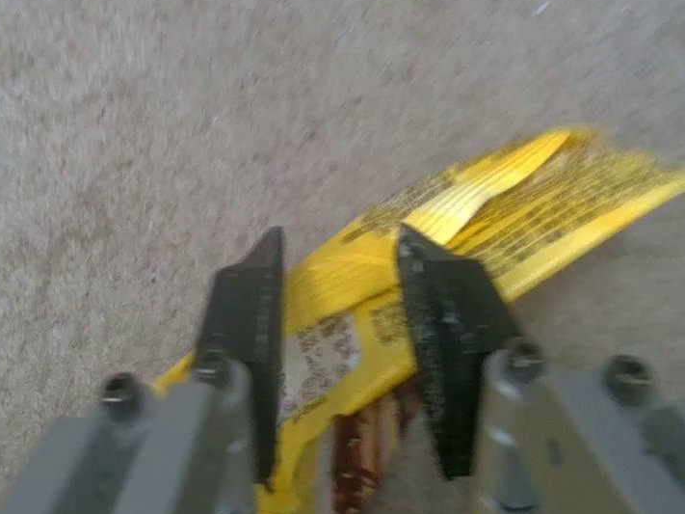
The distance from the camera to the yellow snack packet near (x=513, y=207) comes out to 15.3 centimeters.
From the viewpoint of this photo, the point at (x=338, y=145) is 18.6 centimeters away.
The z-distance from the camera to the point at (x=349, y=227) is 14.6 centimeters.
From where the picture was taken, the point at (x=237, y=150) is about 18.6 centimeters away.
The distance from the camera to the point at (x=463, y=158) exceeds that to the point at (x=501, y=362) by 9.5 centimeters.
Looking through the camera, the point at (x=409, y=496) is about 14.8 centimeters away.
